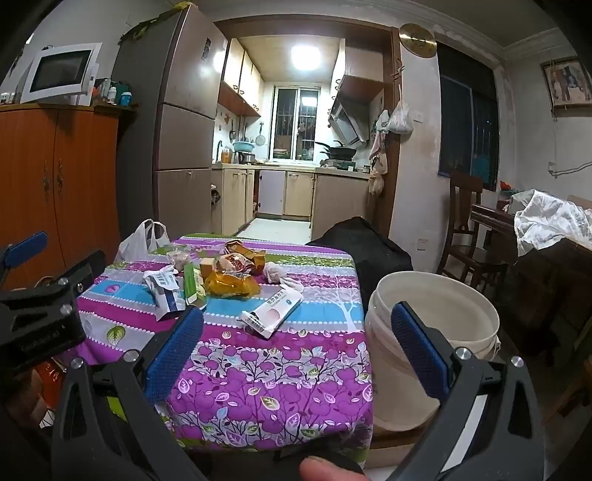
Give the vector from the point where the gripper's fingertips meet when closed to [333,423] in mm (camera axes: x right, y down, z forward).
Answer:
(37, 159, 57)

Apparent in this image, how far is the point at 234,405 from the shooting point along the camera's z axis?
200mm

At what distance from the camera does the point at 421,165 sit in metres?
1.43

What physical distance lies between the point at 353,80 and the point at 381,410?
2.20 metres

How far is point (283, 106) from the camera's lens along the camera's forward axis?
340.6cm

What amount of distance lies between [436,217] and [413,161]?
0.48 m

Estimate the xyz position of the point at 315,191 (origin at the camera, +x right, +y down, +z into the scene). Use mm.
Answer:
(142, -434, 1845)

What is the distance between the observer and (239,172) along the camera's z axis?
228.5 cm

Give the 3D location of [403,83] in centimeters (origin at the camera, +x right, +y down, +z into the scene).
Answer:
(77.9, -119.3, 123.7)

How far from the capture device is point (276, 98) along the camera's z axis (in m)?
3.35

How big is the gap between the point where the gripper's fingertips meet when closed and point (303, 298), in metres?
0.31

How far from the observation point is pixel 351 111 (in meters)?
2.14

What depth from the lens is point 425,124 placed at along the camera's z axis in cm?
132.9

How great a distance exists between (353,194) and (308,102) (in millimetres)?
2591

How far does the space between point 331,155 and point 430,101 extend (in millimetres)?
1292

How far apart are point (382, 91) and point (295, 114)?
215.8 centimetres

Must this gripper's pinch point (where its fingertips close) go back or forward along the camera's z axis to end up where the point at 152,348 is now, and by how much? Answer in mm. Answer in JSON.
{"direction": "back", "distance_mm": 60}

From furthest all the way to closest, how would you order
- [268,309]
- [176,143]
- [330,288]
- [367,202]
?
[367,202], [176,143], [330,288], [268,309]

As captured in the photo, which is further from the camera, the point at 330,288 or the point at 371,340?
the point at 330,288

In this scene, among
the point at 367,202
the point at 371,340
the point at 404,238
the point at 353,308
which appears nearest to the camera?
the point at 371,340

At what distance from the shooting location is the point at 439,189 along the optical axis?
1471mm

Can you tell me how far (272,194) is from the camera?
3.39 m

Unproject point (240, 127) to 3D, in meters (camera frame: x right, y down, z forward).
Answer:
(-0.978, -1.953, 3.371)

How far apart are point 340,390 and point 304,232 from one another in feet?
8.84

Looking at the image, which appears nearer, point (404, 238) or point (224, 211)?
point (404, 238)

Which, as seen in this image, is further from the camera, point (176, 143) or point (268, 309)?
point (176, 143)

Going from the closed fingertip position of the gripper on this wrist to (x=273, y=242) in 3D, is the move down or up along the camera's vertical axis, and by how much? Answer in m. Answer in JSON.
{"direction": "up", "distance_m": 0.039}
